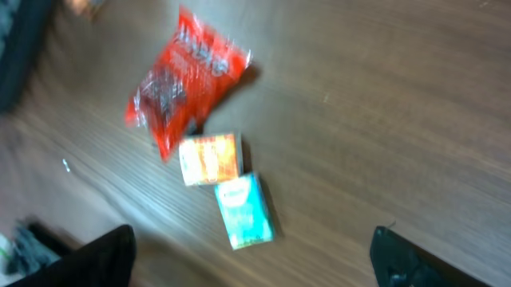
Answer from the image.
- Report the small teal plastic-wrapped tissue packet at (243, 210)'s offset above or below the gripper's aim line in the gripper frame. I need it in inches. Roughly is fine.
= down: 5
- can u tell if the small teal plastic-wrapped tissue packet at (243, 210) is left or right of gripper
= left
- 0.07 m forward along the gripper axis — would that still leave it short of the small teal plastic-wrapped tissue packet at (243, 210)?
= yep
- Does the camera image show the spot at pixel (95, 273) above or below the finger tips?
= below
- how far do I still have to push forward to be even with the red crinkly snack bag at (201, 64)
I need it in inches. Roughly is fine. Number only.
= 9
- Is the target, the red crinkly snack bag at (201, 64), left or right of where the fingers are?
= left
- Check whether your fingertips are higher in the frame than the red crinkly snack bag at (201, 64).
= nope
